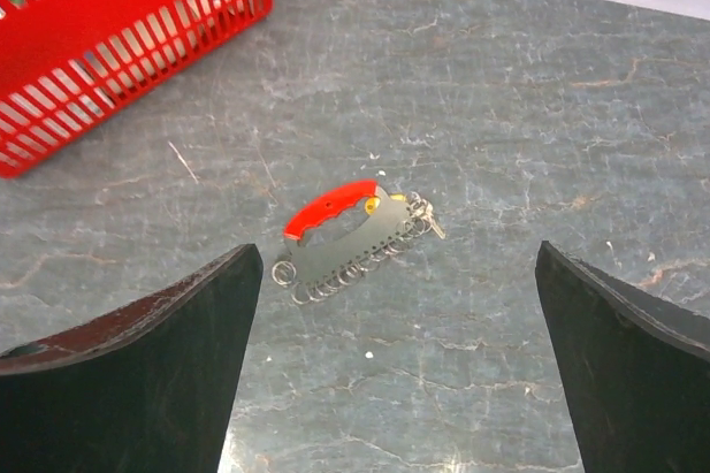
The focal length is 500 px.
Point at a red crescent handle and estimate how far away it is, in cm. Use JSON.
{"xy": [340, 199], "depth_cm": 55.7}
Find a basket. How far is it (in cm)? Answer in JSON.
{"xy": [62, 24], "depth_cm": 45.9}
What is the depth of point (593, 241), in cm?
55.0
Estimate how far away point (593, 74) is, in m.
0.650
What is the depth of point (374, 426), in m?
0.463
